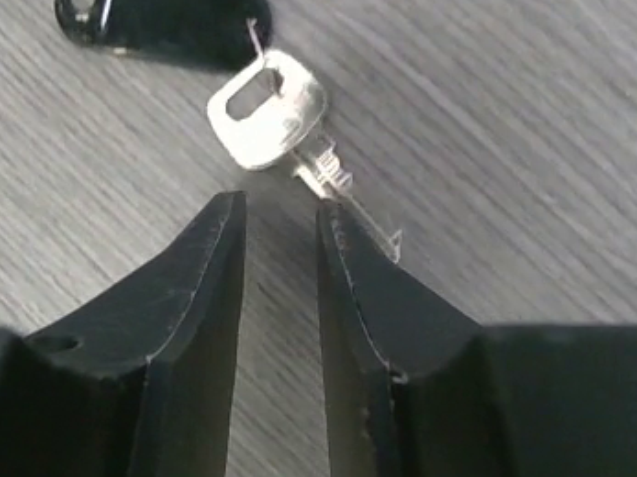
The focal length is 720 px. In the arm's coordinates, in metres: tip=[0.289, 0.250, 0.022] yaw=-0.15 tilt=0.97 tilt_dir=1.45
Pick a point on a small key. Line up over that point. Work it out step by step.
Small key: at (279, 131)
Going straight down, the gripper lands at: (277, 220)
Offset right in the image ≈ 0.001 m
Offset up in the image ≈ 0.018 m
Image right, in the arm's axes = (cos(yaw), sin(yaw)) = (cos(-0.15), sin(-0.15)) = (0.989, -0.149)
Image up, in the arm's axes = (-sin(yaw), cos(yaw)) = (0.149, 0.989)
Move = offset right × image right + offset up × image up = 0.001 × (0.989, -0.149) + 0.018 × (0.149, 0.989) = (0.004, 0.018) m
Target = tip + move = (0.289, 0.250) + (0.004, 0.018) = (0.293, 0.268) m
Length of the move = √(0.004² + 0.018²) = 0.018 m
Lined up before moving (within 0.02 m)? 0.018 < 0.02, so yes
